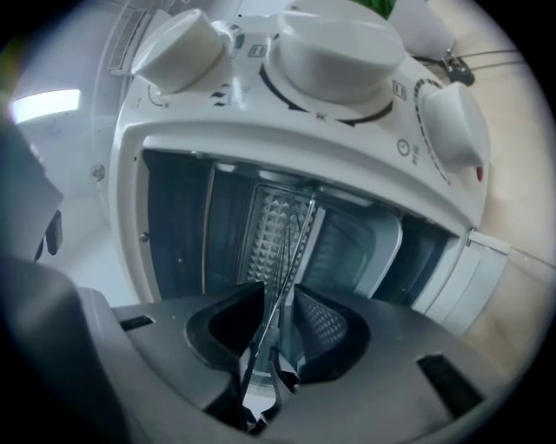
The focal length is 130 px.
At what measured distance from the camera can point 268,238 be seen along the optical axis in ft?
1.043

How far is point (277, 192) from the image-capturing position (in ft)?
0.977

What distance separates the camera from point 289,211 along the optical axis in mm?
303

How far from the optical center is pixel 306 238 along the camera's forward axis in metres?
0.285

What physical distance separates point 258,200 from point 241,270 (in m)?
0.191

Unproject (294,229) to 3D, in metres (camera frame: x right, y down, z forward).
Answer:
(0.038, 0.030, 0.306)

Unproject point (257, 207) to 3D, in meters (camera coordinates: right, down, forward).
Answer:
(-0.049, -0.021, 0.308)

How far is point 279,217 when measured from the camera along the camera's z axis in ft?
1.012

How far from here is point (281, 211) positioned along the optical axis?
306 mm

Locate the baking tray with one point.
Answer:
[357, 251]

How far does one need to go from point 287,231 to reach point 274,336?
0.239m

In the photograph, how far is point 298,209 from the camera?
0.979 feet

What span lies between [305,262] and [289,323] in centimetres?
15.2

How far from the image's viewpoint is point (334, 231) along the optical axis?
236 millimetres
